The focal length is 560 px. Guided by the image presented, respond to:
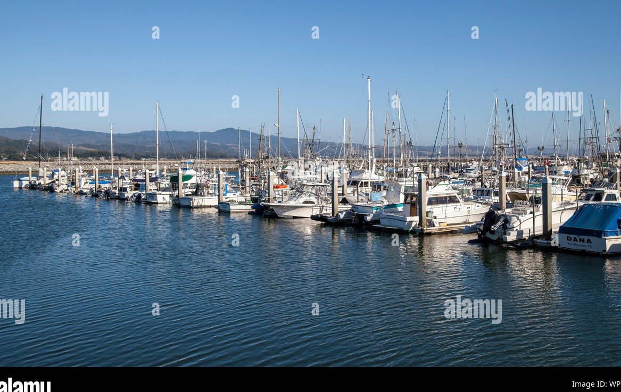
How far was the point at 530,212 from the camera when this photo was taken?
28.7 metres

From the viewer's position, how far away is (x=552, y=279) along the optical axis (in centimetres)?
2063

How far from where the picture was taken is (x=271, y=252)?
1122 inches

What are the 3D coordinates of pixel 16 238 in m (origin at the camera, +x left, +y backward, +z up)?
(17.56, -33.58, -2.51)

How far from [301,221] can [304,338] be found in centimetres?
2674

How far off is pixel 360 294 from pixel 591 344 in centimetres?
758

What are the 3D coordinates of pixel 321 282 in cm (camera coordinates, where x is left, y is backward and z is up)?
(-41, -2131, -331)

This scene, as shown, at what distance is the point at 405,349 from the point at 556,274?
1021 centimetres

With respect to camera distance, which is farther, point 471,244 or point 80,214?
point 80,214

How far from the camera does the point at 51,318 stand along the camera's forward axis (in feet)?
54.9

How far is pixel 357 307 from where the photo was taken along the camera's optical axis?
1773 centimetres

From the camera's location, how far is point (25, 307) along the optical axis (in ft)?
59.0

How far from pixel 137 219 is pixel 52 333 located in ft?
98.1

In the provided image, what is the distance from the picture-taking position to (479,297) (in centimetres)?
1855

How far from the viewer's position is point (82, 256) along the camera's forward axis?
27.4 m

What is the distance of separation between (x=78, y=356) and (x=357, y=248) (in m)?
17.6

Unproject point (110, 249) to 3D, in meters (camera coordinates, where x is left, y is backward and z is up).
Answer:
(10.60, -29.81, -2.83)

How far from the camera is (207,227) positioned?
39.1 meters

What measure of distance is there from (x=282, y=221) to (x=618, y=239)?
933 inches

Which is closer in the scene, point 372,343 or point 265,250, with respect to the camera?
point 372,343
